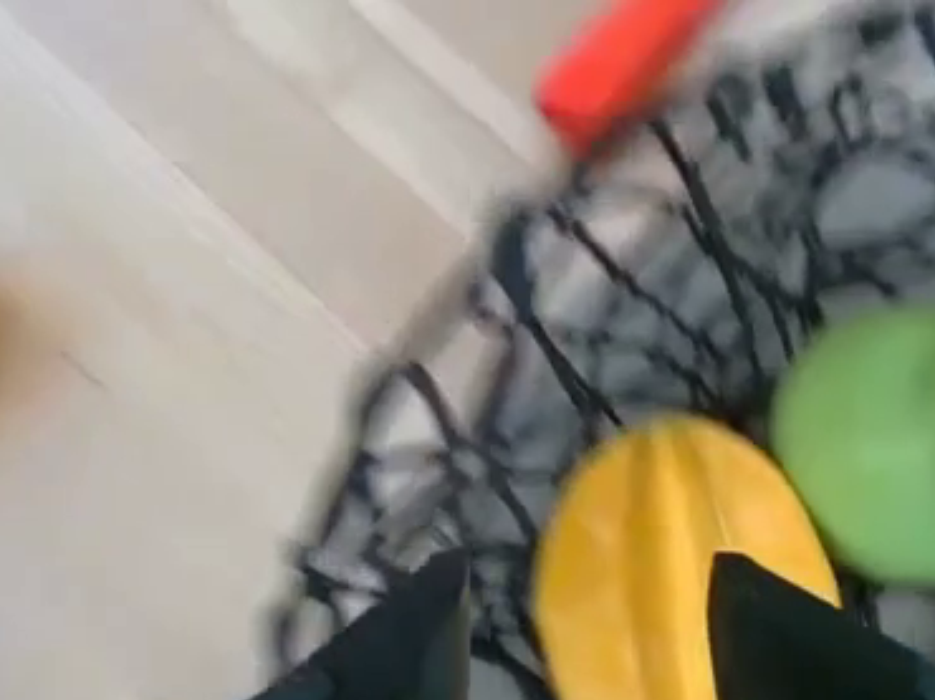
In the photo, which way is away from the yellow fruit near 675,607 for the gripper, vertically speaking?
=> Up
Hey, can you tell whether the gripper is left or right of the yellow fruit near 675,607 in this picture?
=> Left
